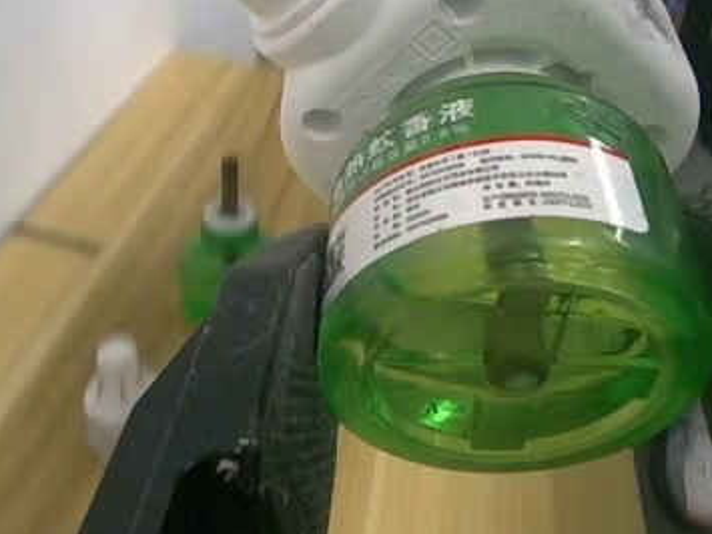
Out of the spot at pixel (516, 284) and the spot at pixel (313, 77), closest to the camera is the spot at pixel (516, 284).
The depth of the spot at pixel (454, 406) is 0.087 m.
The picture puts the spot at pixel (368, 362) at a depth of 0.081 m.
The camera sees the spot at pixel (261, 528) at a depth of 0.066 m.
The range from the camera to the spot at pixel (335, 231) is 0.087 m.
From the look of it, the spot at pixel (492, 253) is 0.073 m from the camera.
